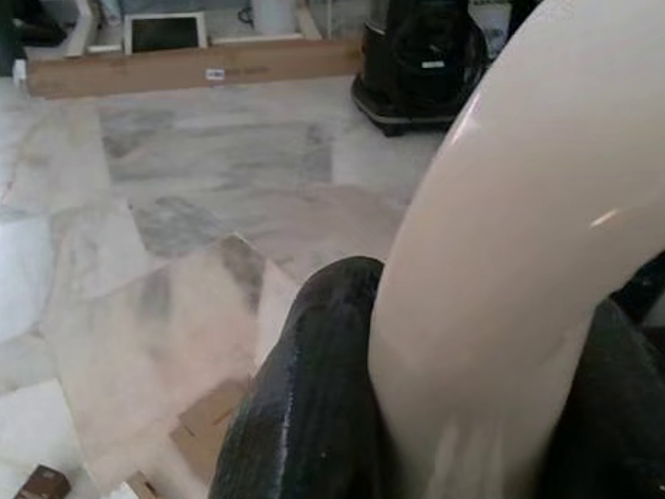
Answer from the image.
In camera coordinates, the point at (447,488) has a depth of 2.5 in.
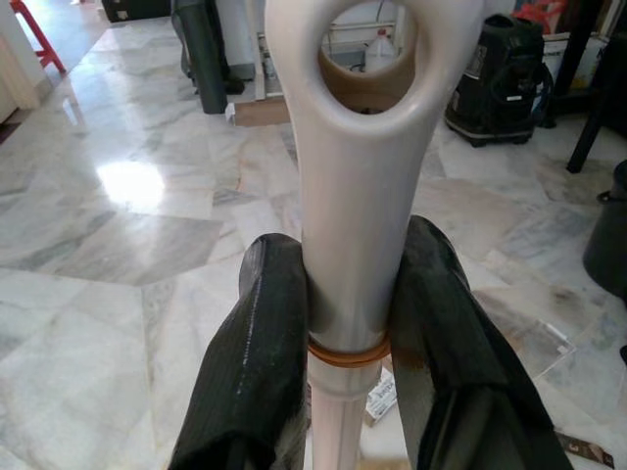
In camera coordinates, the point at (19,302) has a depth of 41.7 in.
